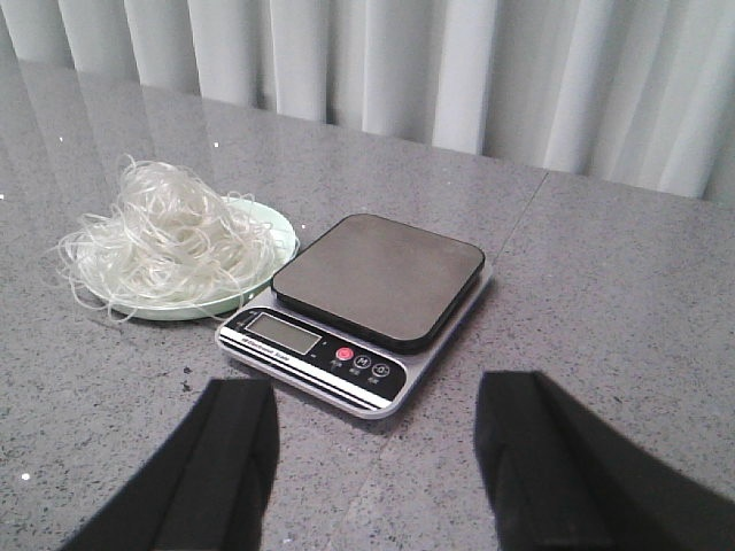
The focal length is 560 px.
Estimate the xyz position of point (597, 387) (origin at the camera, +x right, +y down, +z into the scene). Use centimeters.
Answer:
(16.7, 8.9, 40.6)

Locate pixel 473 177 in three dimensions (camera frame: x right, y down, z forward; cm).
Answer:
(13.3, -10.3, 68.6)

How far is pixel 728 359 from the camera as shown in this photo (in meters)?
0.43

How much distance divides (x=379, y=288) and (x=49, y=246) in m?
0.34

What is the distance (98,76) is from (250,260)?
0.71m

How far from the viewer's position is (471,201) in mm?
636

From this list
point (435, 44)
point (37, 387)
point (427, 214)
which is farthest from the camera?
point (435, 44)

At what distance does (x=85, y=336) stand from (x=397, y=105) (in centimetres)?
51.7

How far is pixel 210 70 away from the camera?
0.89 m

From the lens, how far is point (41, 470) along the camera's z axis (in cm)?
34.3

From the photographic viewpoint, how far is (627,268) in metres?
0.53

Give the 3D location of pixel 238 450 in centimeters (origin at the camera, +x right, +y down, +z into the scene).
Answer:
(-1.9, 2.9, 8.7)

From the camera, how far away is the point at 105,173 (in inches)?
26.83

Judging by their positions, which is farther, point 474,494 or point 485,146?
point 485,146

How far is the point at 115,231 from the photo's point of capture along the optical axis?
1.545 feet

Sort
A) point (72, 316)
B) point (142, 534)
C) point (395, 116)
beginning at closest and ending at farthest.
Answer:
1. point (142, 534)
2. point (72, 316)
3. point (395, 116)

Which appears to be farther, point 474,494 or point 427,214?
point 427,214

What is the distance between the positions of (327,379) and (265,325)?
0.07m

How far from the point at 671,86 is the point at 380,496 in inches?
22.02

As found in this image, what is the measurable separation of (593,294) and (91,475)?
407 millimetres

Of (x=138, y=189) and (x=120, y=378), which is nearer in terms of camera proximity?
(x=120, y=378)

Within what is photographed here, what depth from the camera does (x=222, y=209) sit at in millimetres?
488

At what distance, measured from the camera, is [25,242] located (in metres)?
0.56
